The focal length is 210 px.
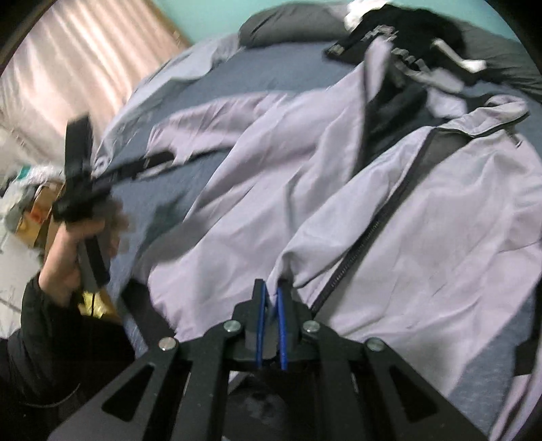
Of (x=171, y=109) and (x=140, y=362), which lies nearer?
(x=140, y=362)

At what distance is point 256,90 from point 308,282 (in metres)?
0.56

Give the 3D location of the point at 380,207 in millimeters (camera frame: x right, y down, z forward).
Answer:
(76, -17, 129)

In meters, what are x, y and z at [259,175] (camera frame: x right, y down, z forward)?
(-0.014, -0.078, 0.277)

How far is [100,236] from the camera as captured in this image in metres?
0.21

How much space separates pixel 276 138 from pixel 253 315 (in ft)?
0.79

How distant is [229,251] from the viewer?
20.5 cm

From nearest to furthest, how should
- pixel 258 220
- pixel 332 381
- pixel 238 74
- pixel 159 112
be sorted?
pixel 332 381
pixel 258 220
pixel 238 74
pixel 159 112

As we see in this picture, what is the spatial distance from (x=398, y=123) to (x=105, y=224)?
0.44 m

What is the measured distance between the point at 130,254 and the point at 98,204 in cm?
15.9

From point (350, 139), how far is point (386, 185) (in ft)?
0.38

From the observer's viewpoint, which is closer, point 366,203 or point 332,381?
point 332,381

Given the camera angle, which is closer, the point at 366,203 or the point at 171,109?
the point at 366,203

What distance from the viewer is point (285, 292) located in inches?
4.24

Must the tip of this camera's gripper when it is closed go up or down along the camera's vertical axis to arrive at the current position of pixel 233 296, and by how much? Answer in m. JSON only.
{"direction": "down", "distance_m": 0.025}

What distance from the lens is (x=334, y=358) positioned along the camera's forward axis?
0.199 feet

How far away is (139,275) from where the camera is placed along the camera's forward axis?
0.28 meters

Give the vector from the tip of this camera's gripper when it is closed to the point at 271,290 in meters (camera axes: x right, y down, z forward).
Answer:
(0.000, -0.004, -0.012)

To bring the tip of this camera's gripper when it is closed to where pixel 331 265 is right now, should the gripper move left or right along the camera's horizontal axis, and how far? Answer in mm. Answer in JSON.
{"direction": "right", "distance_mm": 36}

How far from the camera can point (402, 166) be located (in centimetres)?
13.2

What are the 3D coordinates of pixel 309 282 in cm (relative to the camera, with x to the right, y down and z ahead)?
(2.4, 3.0, 12.3)

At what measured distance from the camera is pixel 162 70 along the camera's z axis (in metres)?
1.01

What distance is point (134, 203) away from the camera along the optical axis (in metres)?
0.41

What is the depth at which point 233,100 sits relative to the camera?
0.33m

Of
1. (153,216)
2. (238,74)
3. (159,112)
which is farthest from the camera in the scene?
(159,112)

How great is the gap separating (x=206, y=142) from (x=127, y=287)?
0.32 metres

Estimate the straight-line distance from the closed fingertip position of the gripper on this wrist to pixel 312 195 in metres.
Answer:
0.12
